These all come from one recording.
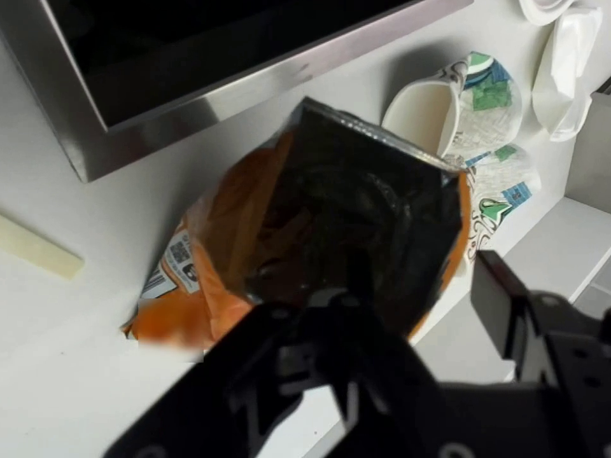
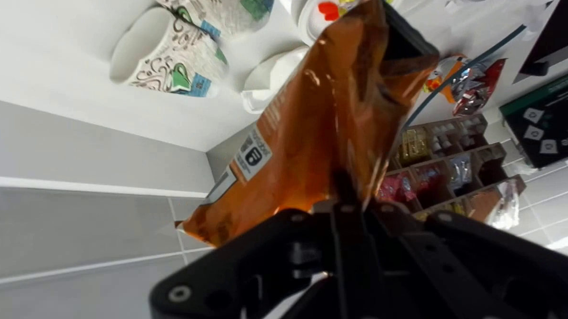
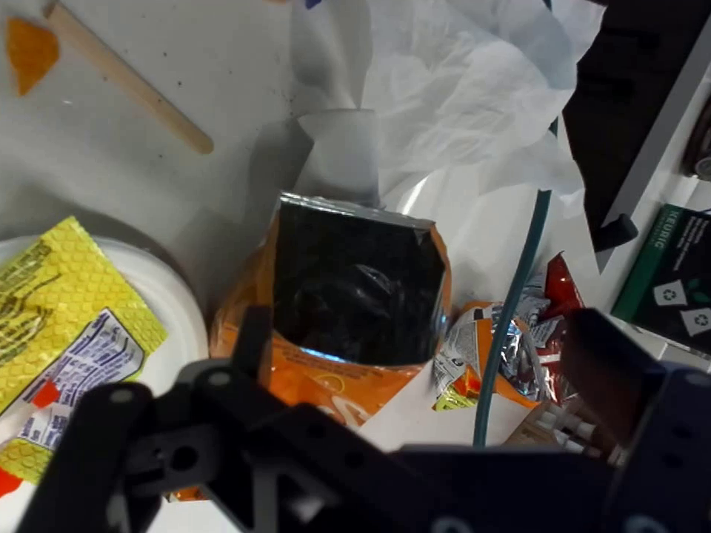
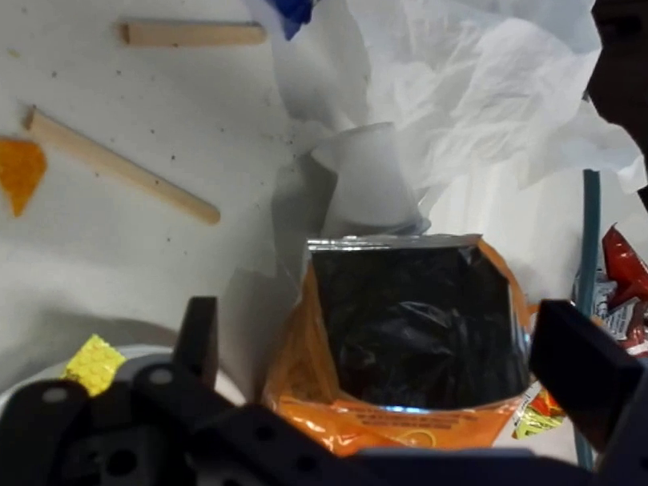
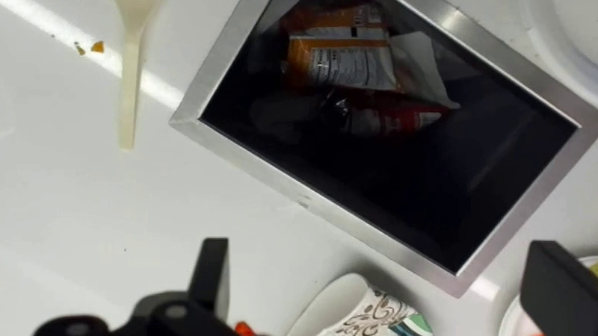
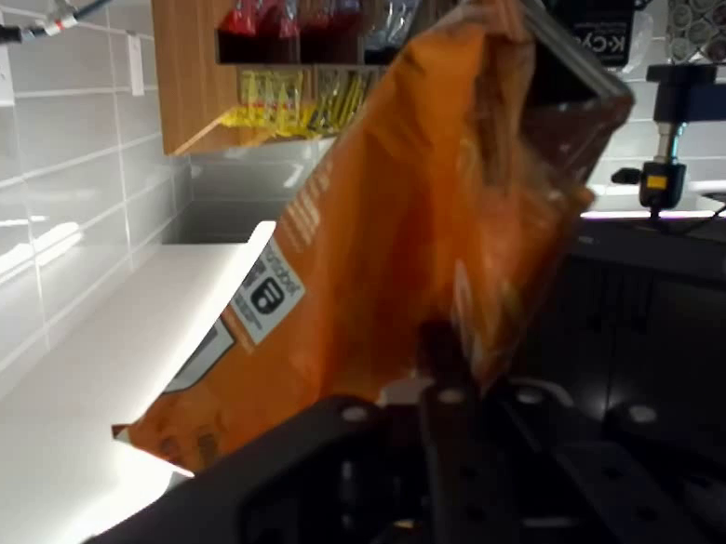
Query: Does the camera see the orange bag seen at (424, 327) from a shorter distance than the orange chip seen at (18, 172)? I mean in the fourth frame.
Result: no
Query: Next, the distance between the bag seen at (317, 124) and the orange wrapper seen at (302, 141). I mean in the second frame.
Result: Somewhere around 1.0 cm.
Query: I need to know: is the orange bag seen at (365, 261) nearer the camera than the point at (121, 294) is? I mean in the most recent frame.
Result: yes
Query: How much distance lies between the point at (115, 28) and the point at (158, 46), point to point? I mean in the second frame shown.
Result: Estimated: 5.9 cm.
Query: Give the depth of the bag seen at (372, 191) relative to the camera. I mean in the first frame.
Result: It's 15.5 cm away.
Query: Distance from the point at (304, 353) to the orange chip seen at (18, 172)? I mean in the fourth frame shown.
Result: Close to 11.0 cm.
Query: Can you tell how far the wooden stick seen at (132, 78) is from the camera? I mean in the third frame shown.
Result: The camera is 18.5 cm from the wooden stick seen at (132, 78).
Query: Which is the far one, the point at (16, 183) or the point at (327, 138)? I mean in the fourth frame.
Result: The point at (327, 138) is more distant.
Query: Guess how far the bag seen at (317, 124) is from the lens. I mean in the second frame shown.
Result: I'd estimate 14.6 cm.
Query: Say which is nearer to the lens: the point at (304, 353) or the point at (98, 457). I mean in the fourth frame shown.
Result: The point at (98, 457) is the nearer one.
